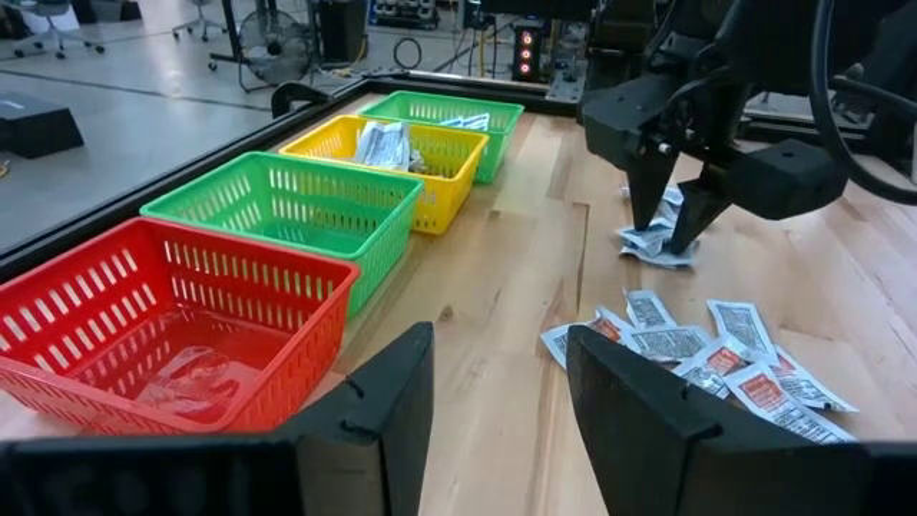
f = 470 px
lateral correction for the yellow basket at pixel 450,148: left
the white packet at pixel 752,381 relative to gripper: right by 16.3 cm, down by 10.6 cm, forward by 13.9 cm
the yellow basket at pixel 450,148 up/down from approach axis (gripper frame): up by 0.3 cm
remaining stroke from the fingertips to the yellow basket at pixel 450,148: 39.9 cm
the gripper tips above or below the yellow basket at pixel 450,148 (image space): below
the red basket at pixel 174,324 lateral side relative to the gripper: left
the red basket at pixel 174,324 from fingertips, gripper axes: left by 19.8 cm, down by 8.4 cm, forward by 17.0 cm
